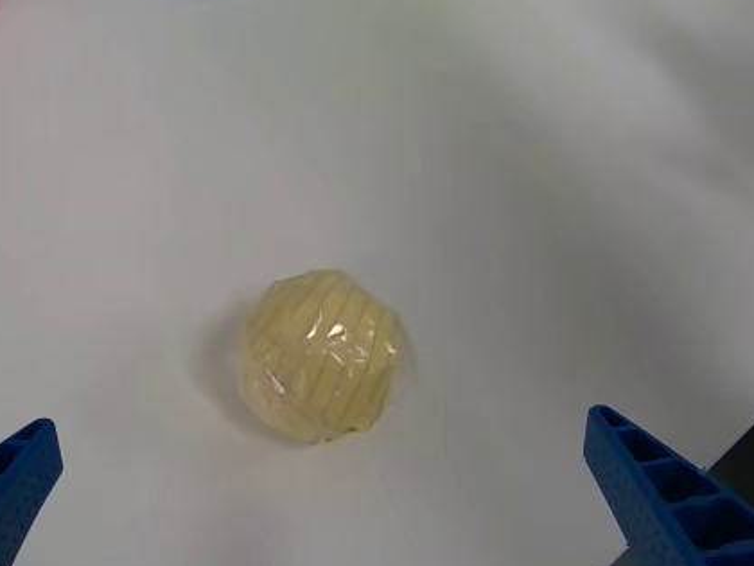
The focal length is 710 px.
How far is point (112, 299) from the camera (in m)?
0.311
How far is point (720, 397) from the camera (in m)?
0.395
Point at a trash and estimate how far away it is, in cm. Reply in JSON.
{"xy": [325, 356], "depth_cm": 26.6}
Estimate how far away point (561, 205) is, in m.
0.440
